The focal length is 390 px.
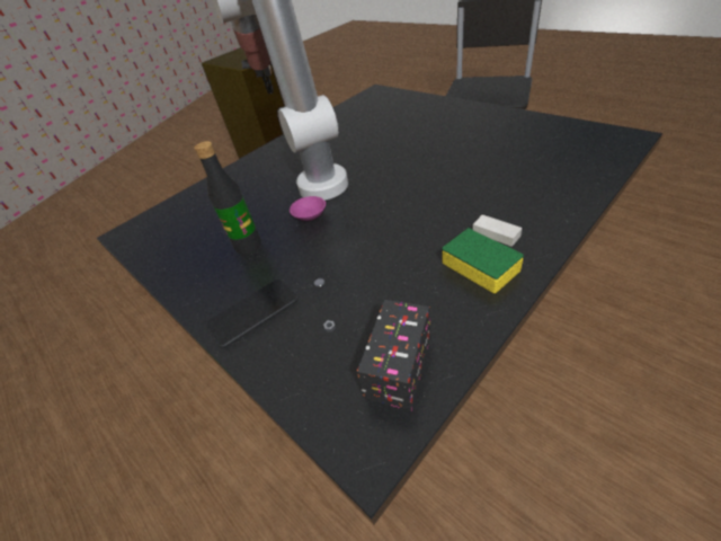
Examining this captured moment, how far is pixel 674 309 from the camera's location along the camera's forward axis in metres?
1.519

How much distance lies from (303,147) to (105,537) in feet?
4.482

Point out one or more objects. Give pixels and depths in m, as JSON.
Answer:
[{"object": "bottle", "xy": [228, 202], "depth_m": 0.737}, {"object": "box", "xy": [395, 354], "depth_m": 0.505}, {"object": "block", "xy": [497, 230], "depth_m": 0.730}, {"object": "sponge", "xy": [482, 259], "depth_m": 0.655}]

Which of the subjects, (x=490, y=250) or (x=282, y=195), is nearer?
(x=490, y=250)

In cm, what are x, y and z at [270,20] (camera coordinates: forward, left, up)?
(71.9, 16.6, 46.1)

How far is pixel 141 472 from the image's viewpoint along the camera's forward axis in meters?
1.366

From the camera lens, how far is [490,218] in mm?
759

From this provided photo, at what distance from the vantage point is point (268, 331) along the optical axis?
0.660 metres

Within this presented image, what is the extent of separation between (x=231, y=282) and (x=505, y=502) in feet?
3.341

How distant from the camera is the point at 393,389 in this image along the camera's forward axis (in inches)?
19.60

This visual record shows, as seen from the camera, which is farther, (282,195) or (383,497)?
(282,195)

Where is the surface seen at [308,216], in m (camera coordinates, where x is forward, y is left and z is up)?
(0.843, 0.114, 0.116)

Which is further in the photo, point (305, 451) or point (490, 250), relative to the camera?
point (490, 250)

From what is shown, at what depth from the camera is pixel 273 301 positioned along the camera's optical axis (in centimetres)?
69.9

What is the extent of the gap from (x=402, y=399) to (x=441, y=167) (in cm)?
63.0

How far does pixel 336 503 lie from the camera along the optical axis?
1.207 meters

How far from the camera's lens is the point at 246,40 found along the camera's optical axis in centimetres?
89.6

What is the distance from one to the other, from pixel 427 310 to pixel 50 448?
1706 mm
